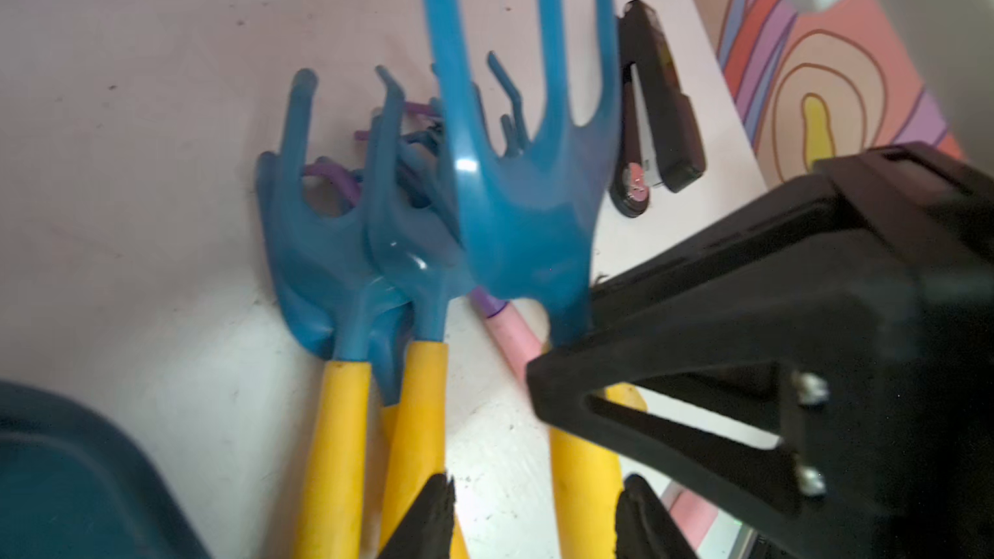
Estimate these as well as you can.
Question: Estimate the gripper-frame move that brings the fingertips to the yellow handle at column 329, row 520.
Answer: left by 7.4 cm, then down by 6.5 cm, then forward by 3.8 cm

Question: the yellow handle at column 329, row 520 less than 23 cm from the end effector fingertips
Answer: yes

